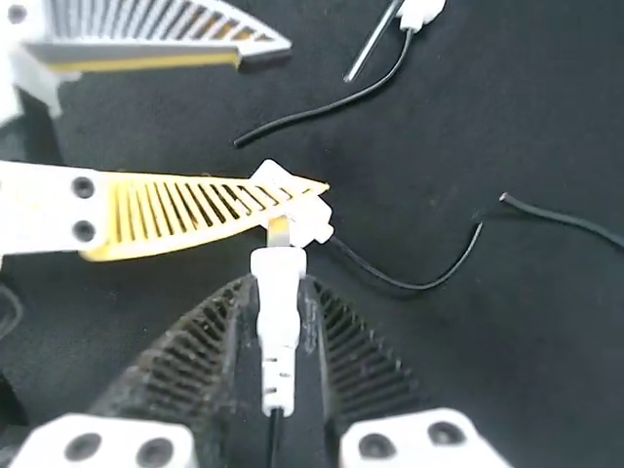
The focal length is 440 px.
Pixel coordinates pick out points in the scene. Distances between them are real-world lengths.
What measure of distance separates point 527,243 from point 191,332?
25.3cm

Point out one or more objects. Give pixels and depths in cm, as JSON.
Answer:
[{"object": "socket", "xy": [297, 216], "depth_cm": 24.5}, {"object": "plug", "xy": [276, 341], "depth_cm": 11.1}]

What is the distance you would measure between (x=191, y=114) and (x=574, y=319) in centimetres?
27.9

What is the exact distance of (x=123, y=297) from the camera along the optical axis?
258 mm

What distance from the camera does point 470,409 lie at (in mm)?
293

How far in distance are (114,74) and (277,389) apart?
209 mm

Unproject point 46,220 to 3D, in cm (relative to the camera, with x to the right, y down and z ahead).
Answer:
(-5.6, -0.2, 9.5)

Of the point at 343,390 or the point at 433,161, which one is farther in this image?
the point at 433,161

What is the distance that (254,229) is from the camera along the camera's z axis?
0.871 ft

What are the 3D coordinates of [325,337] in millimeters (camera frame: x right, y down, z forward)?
(4, 26, 104)

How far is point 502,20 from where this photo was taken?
0.899ft

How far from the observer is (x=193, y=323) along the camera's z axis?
4.08 inches

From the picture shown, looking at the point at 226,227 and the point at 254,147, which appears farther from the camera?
the point at 254,147

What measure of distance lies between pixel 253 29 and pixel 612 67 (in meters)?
0.274

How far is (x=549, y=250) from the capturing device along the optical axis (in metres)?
0.291

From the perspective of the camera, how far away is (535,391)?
298 millimetres

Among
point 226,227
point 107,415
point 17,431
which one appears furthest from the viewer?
point 17,431

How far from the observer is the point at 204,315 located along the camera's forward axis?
0.107m
